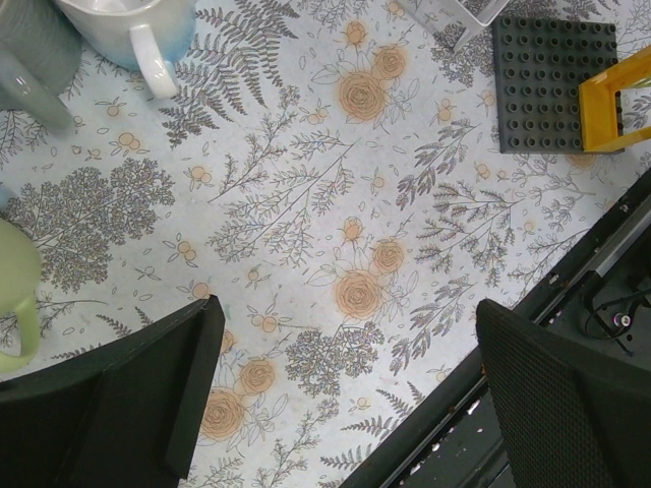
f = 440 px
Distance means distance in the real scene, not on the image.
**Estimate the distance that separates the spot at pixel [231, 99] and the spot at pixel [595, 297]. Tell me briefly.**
Around 14.6 inches, point to point.

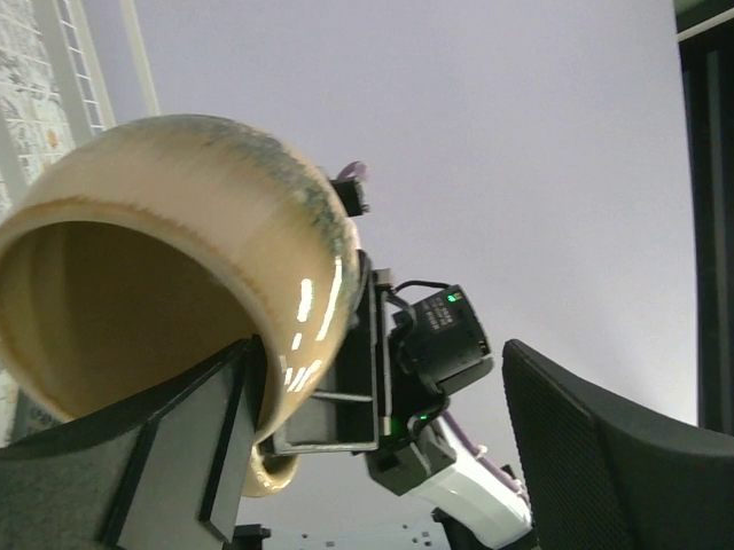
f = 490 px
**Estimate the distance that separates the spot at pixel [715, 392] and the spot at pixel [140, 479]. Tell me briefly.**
Around 112.7 inches, point to point.

